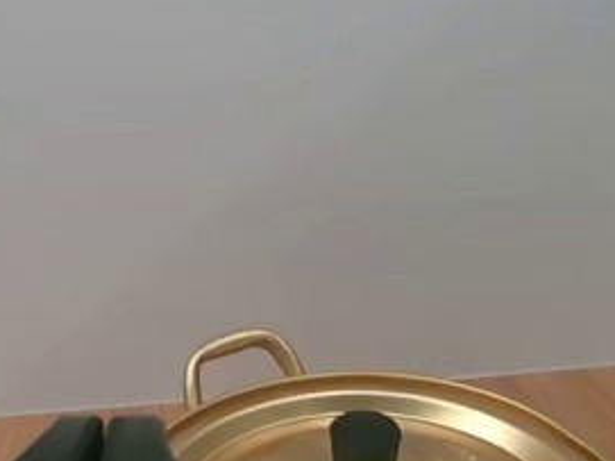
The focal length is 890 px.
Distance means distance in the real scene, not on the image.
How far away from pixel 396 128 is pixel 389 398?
0.16 metres

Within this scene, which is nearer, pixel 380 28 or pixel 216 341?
pixel 216 341

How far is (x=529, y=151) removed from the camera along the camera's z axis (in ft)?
1.58

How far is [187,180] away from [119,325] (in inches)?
3.61

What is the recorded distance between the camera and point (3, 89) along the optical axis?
426 millimetres

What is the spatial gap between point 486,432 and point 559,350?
0.20 m

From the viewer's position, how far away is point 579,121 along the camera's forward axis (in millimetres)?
480

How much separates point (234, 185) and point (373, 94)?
0.09 m

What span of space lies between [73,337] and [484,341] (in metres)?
0.23

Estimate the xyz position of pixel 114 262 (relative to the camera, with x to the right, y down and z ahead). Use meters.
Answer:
(-0.104, 0.017, 0.467)

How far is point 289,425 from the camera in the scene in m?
0.35

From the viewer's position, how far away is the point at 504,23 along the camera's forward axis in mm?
456

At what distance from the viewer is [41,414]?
0.49m

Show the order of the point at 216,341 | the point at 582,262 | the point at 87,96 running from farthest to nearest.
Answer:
the point at 582,262
the point at 87,96
the point at 216,341

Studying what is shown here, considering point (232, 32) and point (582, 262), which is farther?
point (582, 262)

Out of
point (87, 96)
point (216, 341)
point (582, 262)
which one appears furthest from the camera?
point (582, 262)

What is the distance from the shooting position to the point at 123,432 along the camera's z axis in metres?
0.12

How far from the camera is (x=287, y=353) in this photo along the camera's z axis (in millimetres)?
383

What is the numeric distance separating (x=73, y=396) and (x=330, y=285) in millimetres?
158

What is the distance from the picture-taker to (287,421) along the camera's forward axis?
0.35 meters

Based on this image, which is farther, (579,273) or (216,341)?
(579,273)

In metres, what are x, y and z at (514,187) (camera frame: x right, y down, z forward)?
(0.109, -0.023, 0.488)

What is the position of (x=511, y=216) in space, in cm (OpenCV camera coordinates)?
(10.9, -0.7, 49.3)
